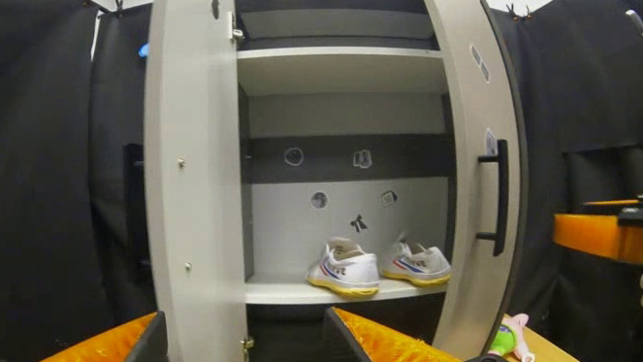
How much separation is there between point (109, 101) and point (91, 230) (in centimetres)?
53.9

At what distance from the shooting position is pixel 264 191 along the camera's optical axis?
2.389 ft

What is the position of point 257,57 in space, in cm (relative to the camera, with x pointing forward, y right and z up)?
(47.0, -9.7, 23.3)

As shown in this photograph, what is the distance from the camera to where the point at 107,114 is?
0.887 meters

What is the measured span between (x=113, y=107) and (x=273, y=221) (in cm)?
75.3

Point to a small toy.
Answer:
[505, 337]

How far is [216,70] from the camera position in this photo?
1.152 ft

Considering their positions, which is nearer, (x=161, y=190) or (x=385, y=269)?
(x=161, y=190)

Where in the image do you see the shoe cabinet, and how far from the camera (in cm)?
[346, 71], 56.9 cm

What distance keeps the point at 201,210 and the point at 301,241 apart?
0.479m

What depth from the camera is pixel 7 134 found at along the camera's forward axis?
540 mm

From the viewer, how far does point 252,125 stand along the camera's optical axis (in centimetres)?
71.8

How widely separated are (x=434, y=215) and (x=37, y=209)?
1.144 metres

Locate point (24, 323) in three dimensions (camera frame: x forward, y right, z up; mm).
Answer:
(490, -824, -491)

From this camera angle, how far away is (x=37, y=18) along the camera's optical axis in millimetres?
588

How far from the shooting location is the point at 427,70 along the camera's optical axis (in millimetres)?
567

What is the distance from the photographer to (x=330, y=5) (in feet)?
1.795

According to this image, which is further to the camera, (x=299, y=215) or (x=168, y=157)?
(x=299, y=215)

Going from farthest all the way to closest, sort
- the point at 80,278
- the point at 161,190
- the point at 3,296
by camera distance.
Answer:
the point at 80,278, the point at 3,296, the point at 161,190
